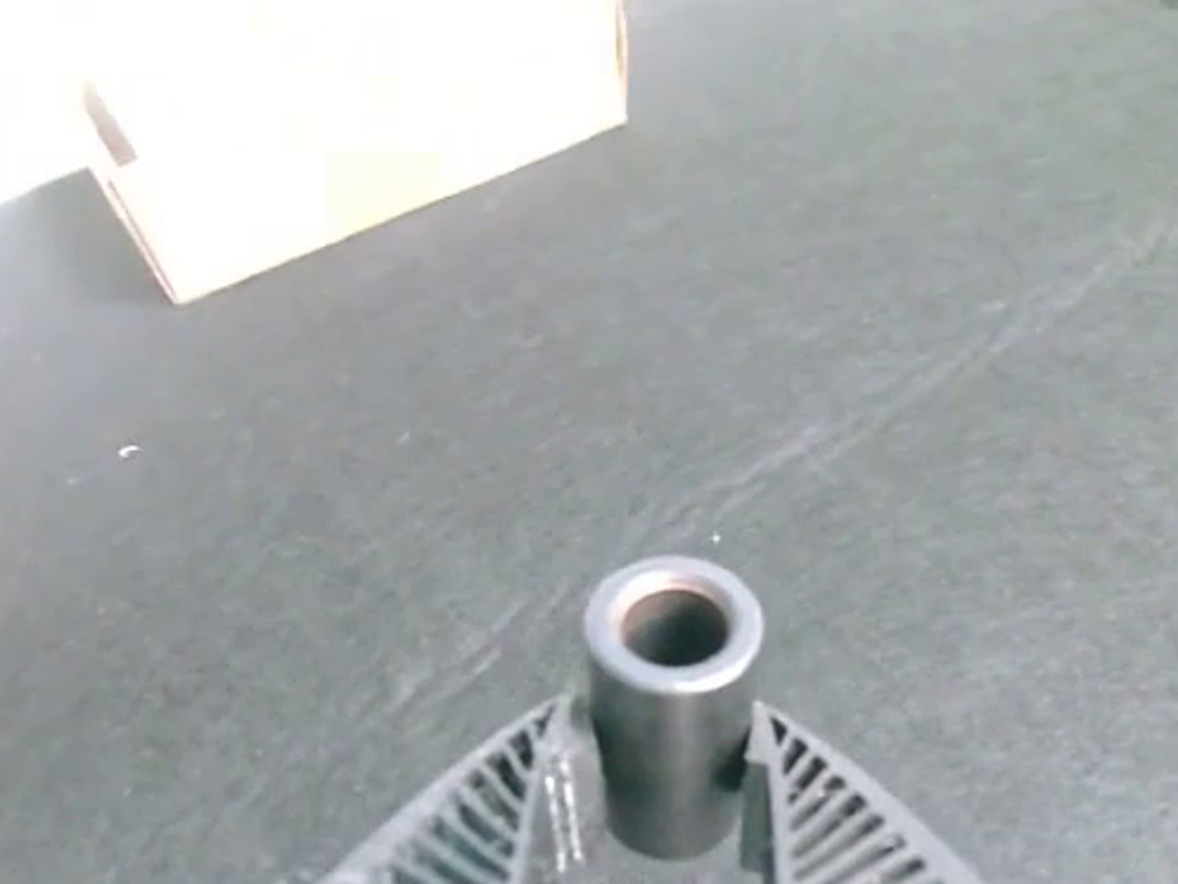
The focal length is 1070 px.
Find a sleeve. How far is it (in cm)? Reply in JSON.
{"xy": [674, 688], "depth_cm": 10.9}
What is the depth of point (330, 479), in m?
0.33
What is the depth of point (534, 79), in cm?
40.5
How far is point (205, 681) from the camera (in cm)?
28.4
